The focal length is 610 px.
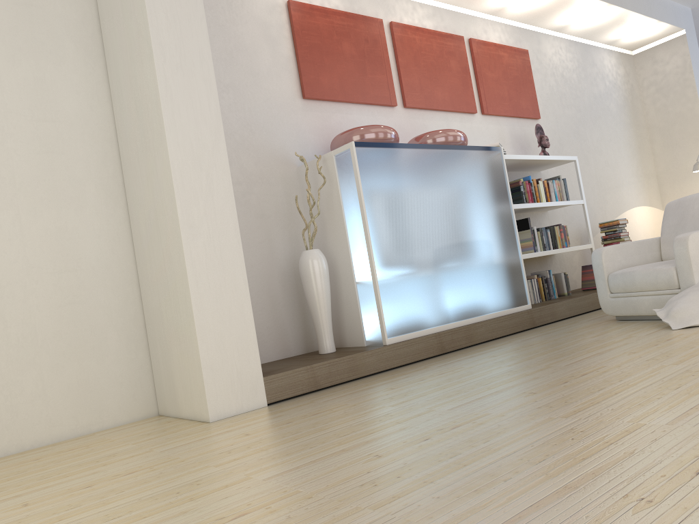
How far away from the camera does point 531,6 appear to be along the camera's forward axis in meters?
6.46

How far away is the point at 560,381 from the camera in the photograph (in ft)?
9.01

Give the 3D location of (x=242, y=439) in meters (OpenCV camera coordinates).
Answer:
(-0.47, 0.77, 2.64)

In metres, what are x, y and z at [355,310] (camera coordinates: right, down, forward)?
(0.04, 0.34, 4.26)

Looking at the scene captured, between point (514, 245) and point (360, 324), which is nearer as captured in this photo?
point (360, 324)

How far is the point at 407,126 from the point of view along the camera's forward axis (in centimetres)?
546

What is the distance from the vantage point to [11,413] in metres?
3.25

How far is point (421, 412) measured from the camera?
2.58m

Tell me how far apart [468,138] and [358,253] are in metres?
2.41

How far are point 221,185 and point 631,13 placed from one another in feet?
19.8

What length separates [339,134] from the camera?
448 centimetres

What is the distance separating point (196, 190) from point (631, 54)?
296 inches

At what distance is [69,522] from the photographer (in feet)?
6.09

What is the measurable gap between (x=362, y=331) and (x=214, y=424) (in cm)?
139

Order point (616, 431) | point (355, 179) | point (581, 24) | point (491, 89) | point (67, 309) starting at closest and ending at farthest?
point (616, 431)
point (67, 309)
point (355, 179)
point (491, 89)
point (581, 24)

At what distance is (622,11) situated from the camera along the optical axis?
7.01 metres

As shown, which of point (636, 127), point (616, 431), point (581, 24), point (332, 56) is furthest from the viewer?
point (636, 127)

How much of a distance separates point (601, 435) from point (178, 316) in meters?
2.29

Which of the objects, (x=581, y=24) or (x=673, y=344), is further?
(x=581, y=24)

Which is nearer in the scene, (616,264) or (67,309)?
(67,309)

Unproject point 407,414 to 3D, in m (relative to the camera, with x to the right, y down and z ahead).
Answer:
(0.25, 0.65, 2.59)

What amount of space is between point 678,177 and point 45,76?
25.6 ft

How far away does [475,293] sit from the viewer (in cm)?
467
